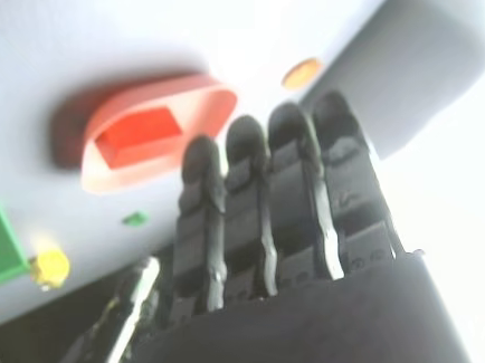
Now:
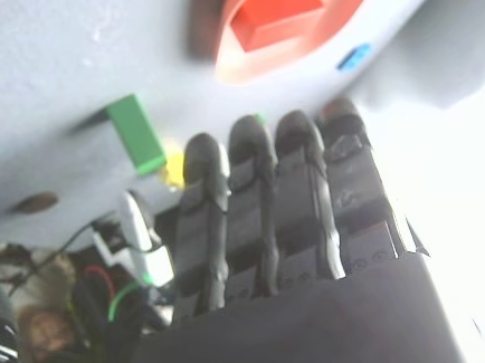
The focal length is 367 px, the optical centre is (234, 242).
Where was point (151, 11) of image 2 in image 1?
[6, 131]
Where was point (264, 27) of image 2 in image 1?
[126, 149]
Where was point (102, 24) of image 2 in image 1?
out of view
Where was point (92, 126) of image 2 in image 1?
out of view
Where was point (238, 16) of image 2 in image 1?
[102, 136]
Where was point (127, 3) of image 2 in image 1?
out of view
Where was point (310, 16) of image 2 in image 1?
[171, 141]
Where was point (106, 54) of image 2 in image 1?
out of view
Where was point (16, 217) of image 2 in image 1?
out of view
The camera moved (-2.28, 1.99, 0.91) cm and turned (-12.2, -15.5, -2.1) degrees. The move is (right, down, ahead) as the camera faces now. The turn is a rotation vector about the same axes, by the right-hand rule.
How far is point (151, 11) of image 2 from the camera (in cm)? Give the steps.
Same point in image 1: (6, 131)
Lens distortion: small
Corrected for the turn = (6, 131) rotated by (12.2, 15.5, 2.1) degrees = (118, 52)
Parallax in y = 52 - 11 = 41 px
Pixels from centre = 52 - 242 = -190 px
Depth = (focal length × move down - pixels from centre × move ahead) / parallax = (367 × 1.99 - (-190) × 0.91) / 41 = (730.33 - (-172.9)) / 41 = 903.23 / 41 = 22.0 cm
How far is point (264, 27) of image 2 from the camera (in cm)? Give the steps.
Same point in image 1: (126, 149)
Lens distortion: small
Corrected for the turn = (126, 149) rotated by (12.2, 15.5, 2.1) degrees = (229, 63)
Parallax in y = 63 - 27 = 36 px
Pixels from centre = 63 - 242 = -179 px
Depth = (focal length × move down - pixels from centre × move ahead) / parallax = (367 × 1.99 - (-179) × 0.91) / 36 = (730.33 - (-162.89)) / 36 = 893.22 / 36 = 24.8 cm
